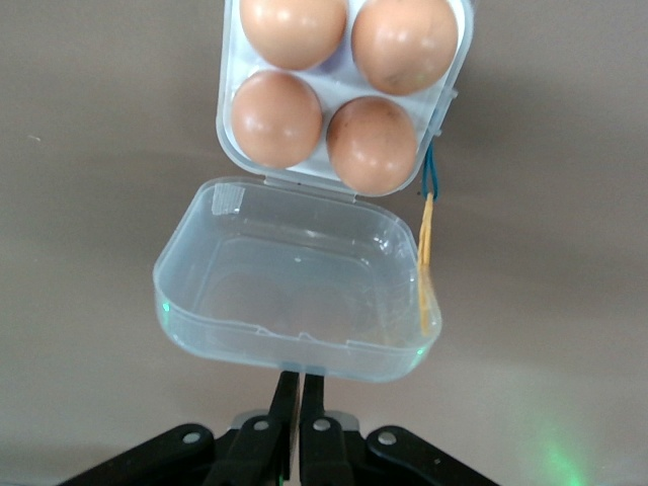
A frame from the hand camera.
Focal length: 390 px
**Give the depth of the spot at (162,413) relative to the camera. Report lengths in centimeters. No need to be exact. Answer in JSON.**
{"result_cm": 40}

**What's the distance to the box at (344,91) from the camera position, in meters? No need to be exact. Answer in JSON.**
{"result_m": 0.18}

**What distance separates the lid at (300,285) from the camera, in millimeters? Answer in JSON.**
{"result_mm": 205}

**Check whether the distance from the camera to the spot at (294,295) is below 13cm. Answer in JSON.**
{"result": false}

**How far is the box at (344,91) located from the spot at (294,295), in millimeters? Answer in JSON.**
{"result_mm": 100}

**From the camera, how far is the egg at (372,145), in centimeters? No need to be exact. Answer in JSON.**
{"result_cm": 18}

